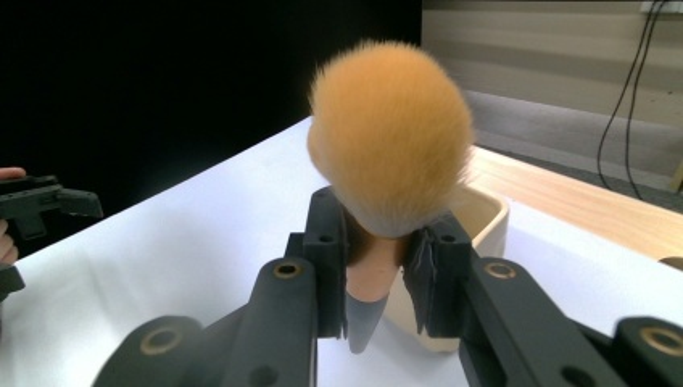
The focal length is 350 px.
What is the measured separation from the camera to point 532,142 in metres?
1.48

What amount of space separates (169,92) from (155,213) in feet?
1.38

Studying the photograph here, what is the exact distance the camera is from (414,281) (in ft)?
0.29

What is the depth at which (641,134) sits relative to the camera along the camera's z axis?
1.22 m

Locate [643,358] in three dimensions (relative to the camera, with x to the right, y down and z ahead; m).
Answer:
(0.043, 0.024, 0.050)

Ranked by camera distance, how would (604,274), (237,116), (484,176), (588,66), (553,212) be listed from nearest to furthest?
1. (604,274)
2. (553,212)
3. (484,176)
4. (237,116)
5. (588,66)

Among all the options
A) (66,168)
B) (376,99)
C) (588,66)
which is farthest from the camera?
(588,66)

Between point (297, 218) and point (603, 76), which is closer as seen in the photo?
point (297, 218)

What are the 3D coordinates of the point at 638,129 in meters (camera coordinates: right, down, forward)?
(1.037, -0.219, 1.209)

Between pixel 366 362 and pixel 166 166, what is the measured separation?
74.9cm

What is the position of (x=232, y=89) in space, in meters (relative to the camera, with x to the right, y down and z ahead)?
(-0.276, -0.264, 0.893)

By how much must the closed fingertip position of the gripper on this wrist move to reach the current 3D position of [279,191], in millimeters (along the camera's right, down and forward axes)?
(-93, -9, 367)

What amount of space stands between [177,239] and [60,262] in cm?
15.4

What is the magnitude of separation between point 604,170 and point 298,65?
4.053ft

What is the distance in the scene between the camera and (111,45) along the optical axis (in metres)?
0.69

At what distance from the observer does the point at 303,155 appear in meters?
0.54

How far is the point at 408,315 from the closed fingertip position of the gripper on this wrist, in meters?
0.17

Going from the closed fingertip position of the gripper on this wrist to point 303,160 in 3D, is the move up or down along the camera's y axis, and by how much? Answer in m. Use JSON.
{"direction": "up", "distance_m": 0.055}

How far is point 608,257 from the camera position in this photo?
310mm

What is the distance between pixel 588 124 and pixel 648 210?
1.14 metres

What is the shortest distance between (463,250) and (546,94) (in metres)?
1.52

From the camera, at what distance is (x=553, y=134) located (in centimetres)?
140.8

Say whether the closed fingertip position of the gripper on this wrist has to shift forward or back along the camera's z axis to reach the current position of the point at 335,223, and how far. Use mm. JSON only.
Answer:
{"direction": "back", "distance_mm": 30}

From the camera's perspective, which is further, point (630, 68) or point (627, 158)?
point (627, 158)

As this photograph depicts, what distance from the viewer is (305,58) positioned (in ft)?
3.31

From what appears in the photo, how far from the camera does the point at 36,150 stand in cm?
66.8
